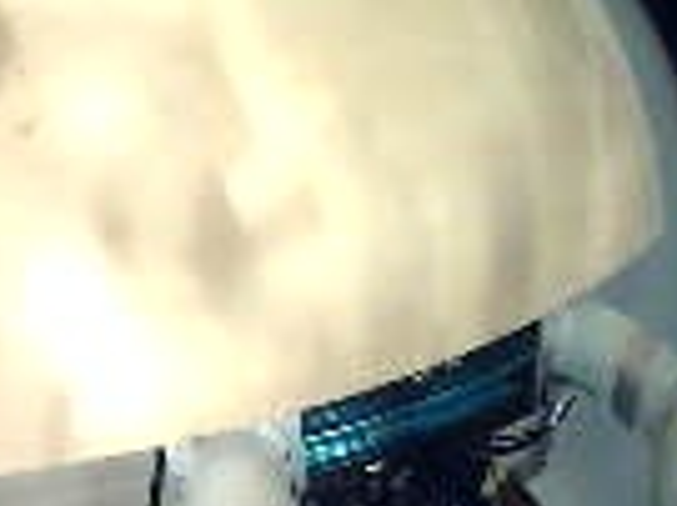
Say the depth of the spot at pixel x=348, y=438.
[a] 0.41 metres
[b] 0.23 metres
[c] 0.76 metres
[a] 0.41 metres
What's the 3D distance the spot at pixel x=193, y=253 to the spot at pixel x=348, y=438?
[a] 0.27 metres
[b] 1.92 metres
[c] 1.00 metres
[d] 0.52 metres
[a] 0.27 metres
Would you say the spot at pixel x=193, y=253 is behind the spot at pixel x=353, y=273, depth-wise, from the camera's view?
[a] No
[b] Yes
[a] No
